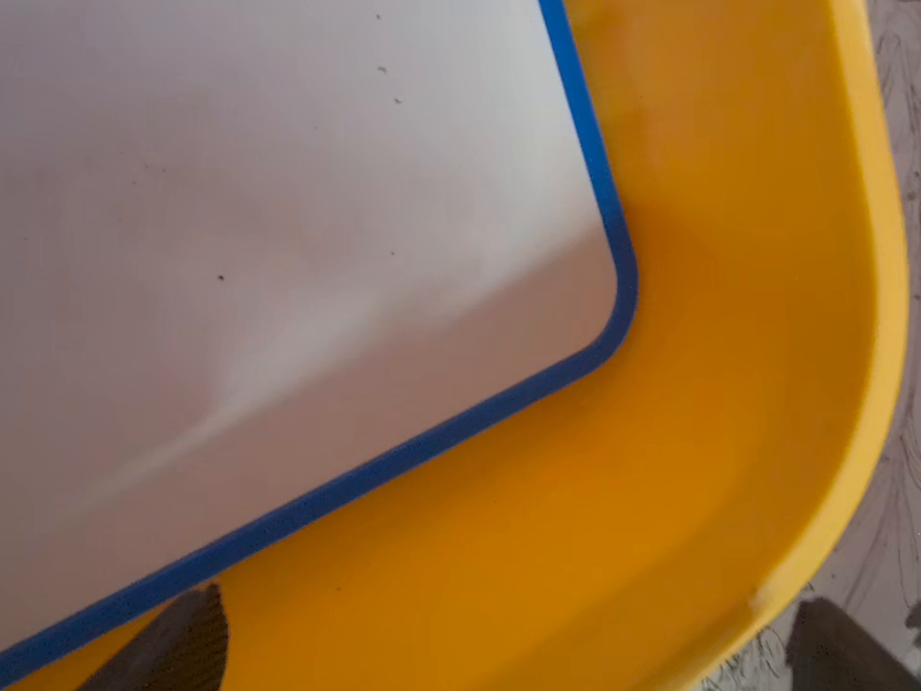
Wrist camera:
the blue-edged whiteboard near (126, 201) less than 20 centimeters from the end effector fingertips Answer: Yes.
